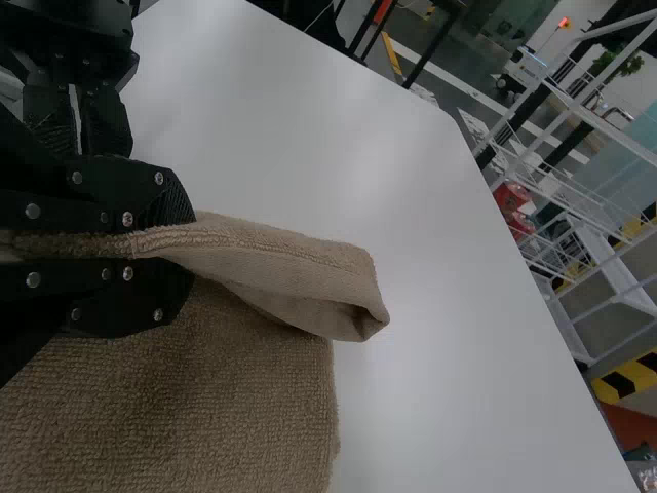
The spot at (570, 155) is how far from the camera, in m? It's about 5.948 metres away.
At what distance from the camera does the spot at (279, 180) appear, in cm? I'd say 43.4 centimetres.
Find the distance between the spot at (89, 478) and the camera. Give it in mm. Somewhere near 184 millimetres.
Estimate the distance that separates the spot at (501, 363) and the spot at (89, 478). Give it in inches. Estimated: 13.8 inches.
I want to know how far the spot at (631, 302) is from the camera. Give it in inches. 65.0 inches or so.
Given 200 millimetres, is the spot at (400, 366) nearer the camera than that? no
